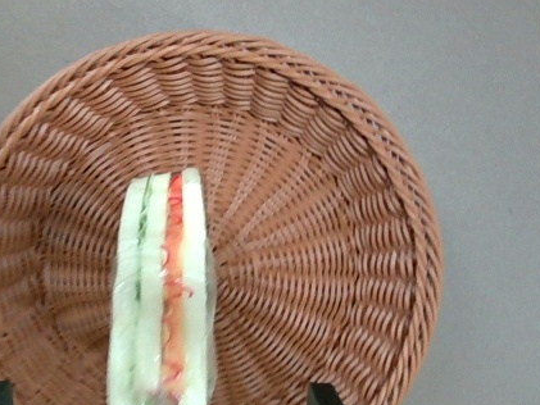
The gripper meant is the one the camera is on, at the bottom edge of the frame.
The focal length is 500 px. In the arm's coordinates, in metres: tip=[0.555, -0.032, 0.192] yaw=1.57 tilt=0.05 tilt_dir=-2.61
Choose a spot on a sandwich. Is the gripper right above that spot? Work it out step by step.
Sandwich: pixel (160, 303)
Spot straight below the gripper: (180, 313)
Error right in the image: about -0.011 m
Error up in the image: about 0.004 m
Image right, in the arm's axes = (cos(yaw), sin(yaw)) = (cos(1.57), sin(1.57)) = (0.001, 1.000)
Image up, in the arm's axes = (-sin(yaw), cos(yaw)) = (-1.000, 0.001)
Move = error right * image right + error up * image up = -0.011 * (0.001, 1.000) + 0.004 * (-1.000, 0.001) = (-0.004, -0.011) m
Target = tip + move = (0.555, -0.032) + (-0.004, -0.011) = (0.551, -0.043) m
Distance to move = sqrt((-0.004)^2 + (-0.011)^2) = 0.012 m
Lined up (within 0.02 m)? 0.012 < 0.02, so yes
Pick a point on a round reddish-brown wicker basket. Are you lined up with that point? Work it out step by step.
Round reddish-brown wicker basket: pixel (326, 239)
Spot straight below the gripper: (180, 313)
Error right in the image: about 0.092 m
Error up in the image: about 0.025 m
Image right, in the arm's axes = (cos(yaw), sin(yaw)) = (cos(1.57), sin(1.57)) = (0.001, 1.000)
Image up, in the arm's axes = (-sin(yaw), cos(yaw)) = (-1.000, 0.001)
Move = error right * image right + error up * image up = 0.092 * (0.001, 1.000) + 0.025 * (-1.000, 0.001) = (-0.025, 0.092) m
Target = tip + move = (0.555, -0.032) + (-0.025, 0.092) = (0.530, 0.060) m
Distance to move = sqrt((-0.025)^2 + 0.092^2) = 0.095 m
Lined up (within 0.02 m)? 0.095 >= 0.02, so no
